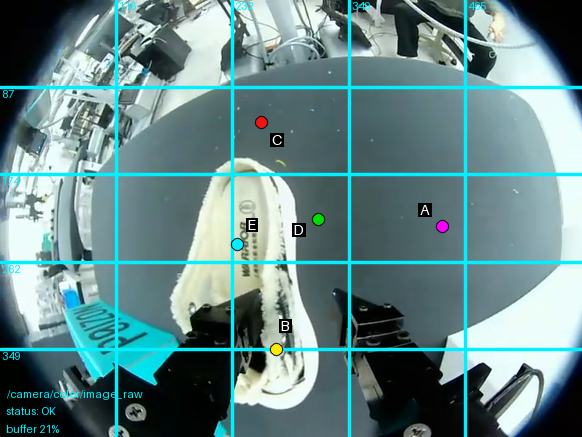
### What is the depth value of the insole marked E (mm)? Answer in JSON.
{"value_mm": 160}

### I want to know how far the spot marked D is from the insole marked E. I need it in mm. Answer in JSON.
{"value_mm": 78}

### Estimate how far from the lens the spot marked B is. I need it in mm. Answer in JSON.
{"value_mm": 102}

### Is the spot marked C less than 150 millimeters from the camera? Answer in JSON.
{"value": false}

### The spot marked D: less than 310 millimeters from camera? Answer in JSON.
{"value": true}

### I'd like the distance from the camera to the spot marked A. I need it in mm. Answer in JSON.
{"value_mm": 156}

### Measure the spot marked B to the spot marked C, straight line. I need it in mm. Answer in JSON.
{"value_mm": 220}

